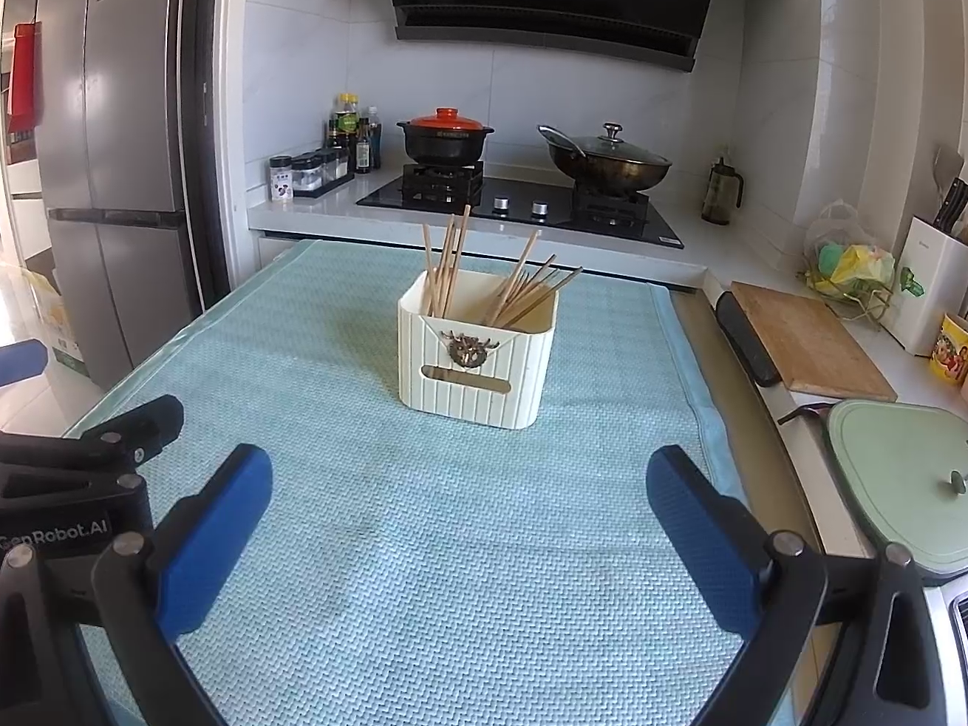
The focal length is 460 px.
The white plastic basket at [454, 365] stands 0.123 metres high.
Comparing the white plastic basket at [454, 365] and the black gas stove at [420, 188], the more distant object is the black gas stove.
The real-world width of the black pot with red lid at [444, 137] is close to 0.205 metres.
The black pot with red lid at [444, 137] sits 1.062 metres from the camera.
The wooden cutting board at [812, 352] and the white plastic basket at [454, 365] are 0.515 metres apart.
